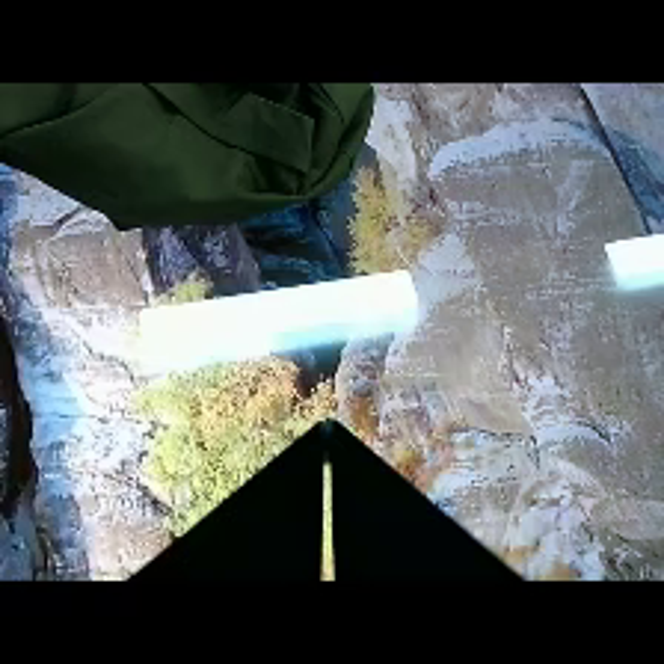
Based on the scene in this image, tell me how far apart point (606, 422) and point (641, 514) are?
78 mm

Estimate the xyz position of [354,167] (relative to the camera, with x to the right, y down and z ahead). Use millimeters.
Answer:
(39, -155, 629)

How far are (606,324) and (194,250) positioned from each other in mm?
365

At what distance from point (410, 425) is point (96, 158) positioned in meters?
0.316

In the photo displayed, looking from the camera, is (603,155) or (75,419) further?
(603,155)

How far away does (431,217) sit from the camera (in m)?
0.629

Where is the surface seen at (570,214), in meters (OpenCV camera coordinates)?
(0.243, -0.120, 0.664)

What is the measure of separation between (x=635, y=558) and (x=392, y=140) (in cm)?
40.7

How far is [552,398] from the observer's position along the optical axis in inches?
23.33

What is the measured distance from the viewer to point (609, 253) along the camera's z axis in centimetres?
65.9

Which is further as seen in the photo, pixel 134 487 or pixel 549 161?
pixel 549 161

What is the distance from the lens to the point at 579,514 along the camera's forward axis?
1.845 ft

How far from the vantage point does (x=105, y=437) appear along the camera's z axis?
503 mm

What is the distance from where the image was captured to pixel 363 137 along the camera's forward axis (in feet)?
2.097

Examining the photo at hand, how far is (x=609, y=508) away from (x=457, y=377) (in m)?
0.158

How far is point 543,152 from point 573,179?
0.038 metres

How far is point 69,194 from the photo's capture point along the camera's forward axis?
1.820 feet

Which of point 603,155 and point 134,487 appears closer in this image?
point 134,487

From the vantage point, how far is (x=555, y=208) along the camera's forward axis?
2.175 ft

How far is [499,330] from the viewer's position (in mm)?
605

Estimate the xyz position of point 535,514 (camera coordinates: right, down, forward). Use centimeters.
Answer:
(17.5, 13.3, 55.4)
